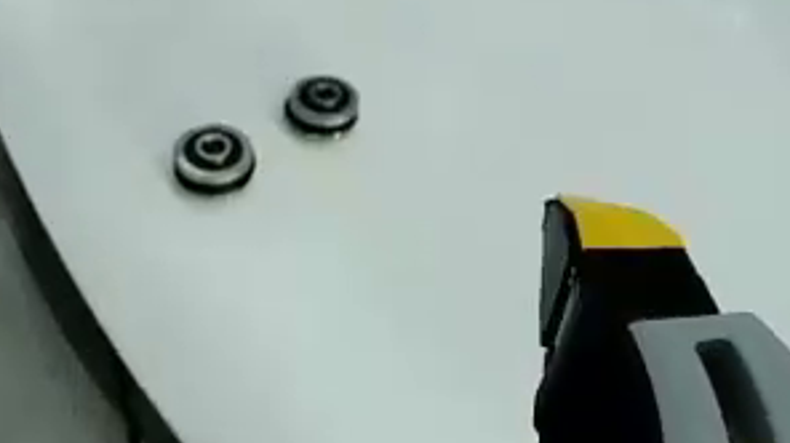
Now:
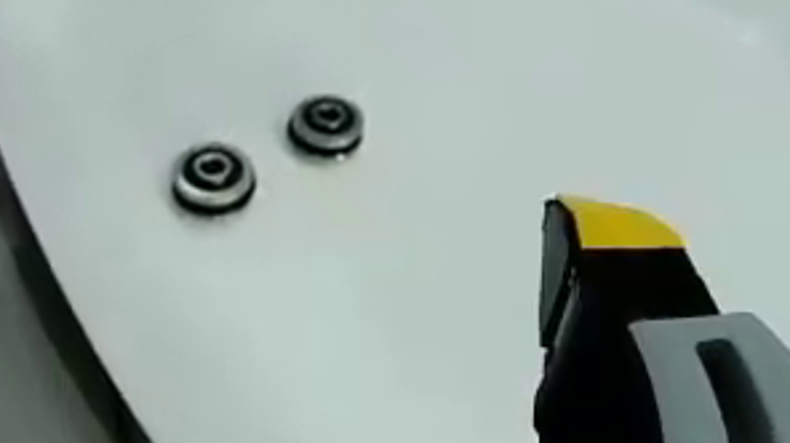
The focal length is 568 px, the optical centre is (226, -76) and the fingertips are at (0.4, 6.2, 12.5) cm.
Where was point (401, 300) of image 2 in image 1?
[401, 275]
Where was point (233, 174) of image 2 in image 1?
[233, 154]
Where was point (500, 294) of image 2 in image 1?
[500, 276]
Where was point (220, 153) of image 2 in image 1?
[220, 133]
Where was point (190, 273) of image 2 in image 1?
[192, 254]
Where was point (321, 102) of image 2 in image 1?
[317, 82]
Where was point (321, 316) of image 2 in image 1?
[323, 291]
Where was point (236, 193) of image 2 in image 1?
[236, 173]
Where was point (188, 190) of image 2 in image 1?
[189, 170]
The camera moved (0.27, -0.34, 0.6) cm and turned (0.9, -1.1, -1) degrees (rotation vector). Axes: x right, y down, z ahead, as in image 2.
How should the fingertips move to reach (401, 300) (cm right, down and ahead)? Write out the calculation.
Same point in image 1: (401, 275)
Lens distortion: too large to triangulate
Estimated depth ~ 21.3 cm
Right of the camera ~ 8.1 cm
Down from the camera ~ 17.5 cm
From the fingertips = (right, down, depth) - fingertips = (8.1, 17.5, 21.3) - (0.4, 6.2, 12.5) = (7.7, 11.3, 8.8) cm
Between the fingers? no
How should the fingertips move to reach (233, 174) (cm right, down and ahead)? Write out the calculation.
Same point in image 1: (233, 154)
Lens distortion: too large to triangulate
Estimated depth ~ 26.9 cm
Right of the camera ~ 0.3 cm
Down from the camera ~ 12.7 cm
From the fingertips = (right, down, depth) - fingertips = (0.3, 12.7, 26.9) - (0.4, 6.2, 12.5) = (-0.1, 6.5, 14.4) cm
Between the fingers? no
